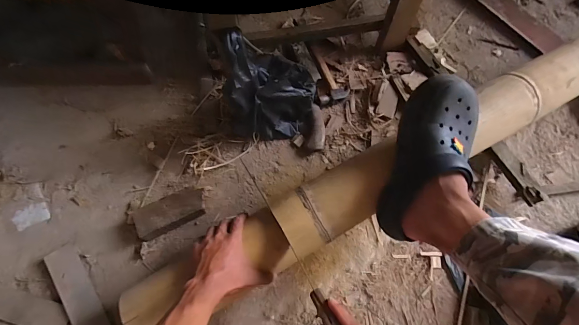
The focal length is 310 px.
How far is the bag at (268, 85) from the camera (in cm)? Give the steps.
Edges: (239, 31), (240, 132)
Actual span ≈ 20.0 cm
Span in the image = √((240 - 239)² + (132 - 31)²) = 101 px
Depth = focal length · actual span / span in the image = 310 · 20.0 / 101 = 61.4 cm
